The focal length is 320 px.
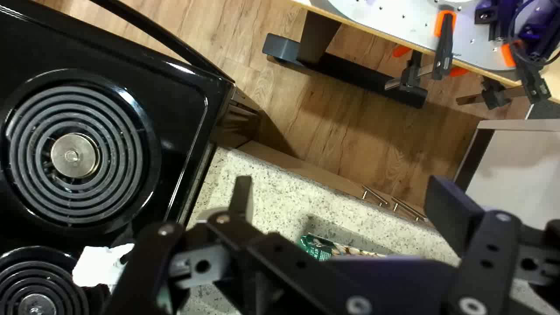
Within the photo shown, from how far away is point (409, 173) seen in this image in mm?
1423

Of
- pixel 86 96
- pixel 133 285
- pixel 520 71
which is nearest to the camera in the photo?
pixel 133 285

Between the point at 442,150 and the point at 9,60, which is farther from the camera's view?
the point at 442,150

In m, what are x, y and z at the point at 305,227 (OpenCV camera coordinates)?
(0.038, 0.112, 0.520)

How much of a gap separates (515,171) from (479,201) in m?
0.182

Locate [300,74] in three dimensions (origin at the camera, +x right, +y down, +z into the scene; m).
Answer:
(0.079, -0.353, 1.353)

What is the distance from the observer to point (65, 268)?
0.461 metres

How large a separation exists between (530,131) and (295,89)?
2.827ft

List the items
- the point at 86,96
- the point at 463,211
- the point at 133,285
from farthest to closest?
the point at 86,96, the point at 463,211, the point at 133,285

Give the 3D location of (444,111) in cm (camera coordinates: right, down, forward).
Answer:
(70.5, -20.1, 139.2)

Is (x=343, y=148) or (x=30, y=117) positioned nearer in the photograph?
(x=30, y=117)

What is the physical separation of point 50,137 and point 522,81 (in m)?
0.714

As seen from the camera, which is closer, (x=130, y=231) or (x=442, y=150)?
(x=130, y=231)

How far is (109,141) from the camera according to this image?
436 mm

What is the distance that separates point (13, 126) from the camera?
0.432 meters

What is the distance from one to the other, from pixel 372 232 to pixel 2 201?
54.8 centimetres

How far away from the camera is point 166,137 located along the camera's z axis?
0.448 metres

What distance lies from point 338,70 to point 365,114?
0.769ft

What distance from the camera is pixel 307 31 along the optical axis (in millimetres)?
824

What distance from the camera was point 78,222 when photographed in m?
0.452

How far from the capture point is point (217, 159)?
20.12 inches

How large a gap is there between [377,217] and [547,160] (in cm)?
83.5

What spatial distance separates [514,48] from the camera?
0.503m
